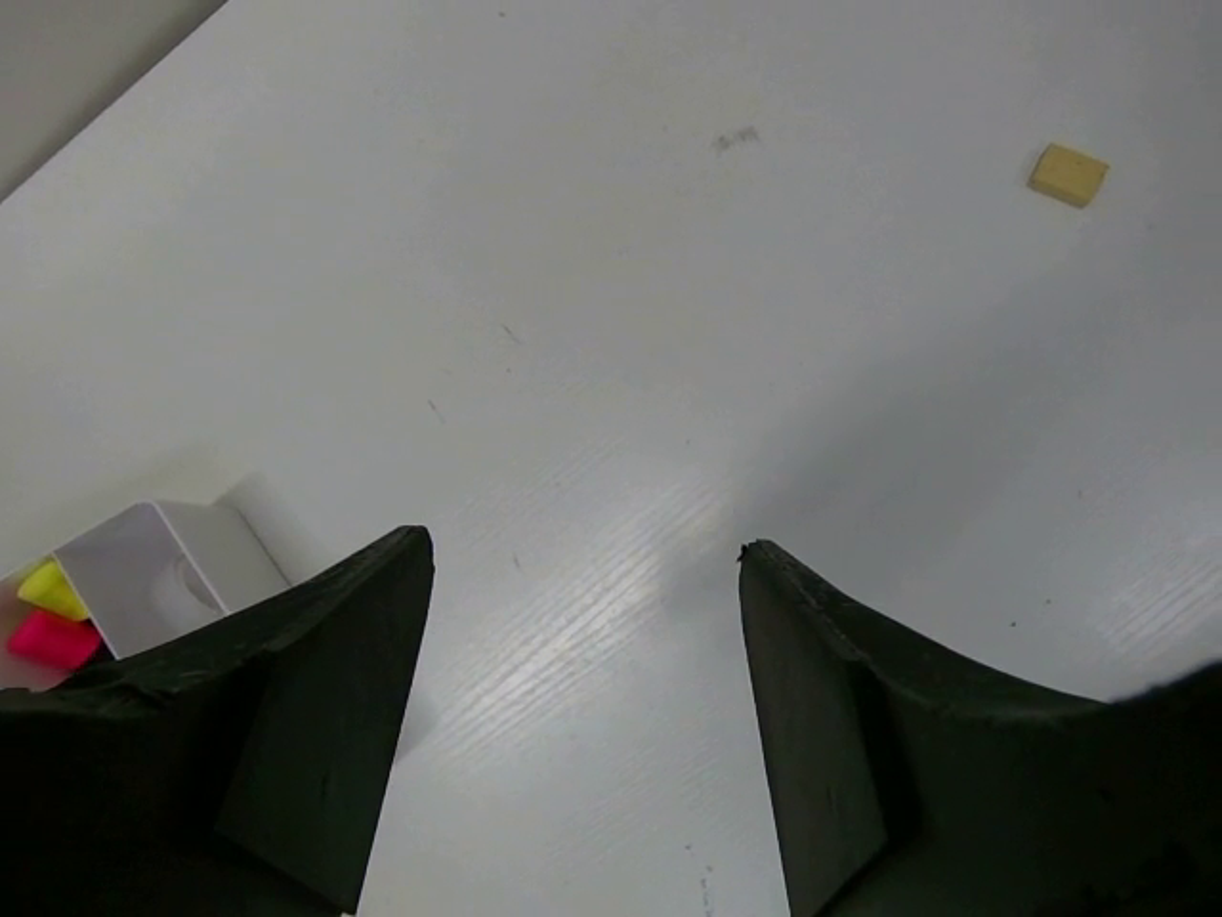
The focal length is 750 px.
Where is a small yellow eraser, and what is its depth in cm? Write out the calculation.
Pixel: (1066, 172)
Opposite edges: (1038, 162), (1097, 188)
Apparent size = √((1097 - 1038)² + (188 - 162)²) = 64 px
Physical size ≈ 3.3 cm
Distance = focal length · physical size / apparent size = 750 · 3.3 / 64 = 38.7 cm
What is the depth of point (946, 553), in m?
0.40
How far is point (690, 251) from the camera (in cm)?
43.7
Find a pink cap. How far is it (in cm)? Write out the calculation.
Pixel: (58, 640)
Opposite edges: (47, 665), (61, 617)
Apparent size = √((61 - 47)² + (665 - 617)²) = 50 px
Physical size ≈ 2.7 cm
Distance = focal length · physical size / apparent size = 750 · 2.7 / 50 = 40.5 cm
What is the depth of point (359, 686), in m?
0.11
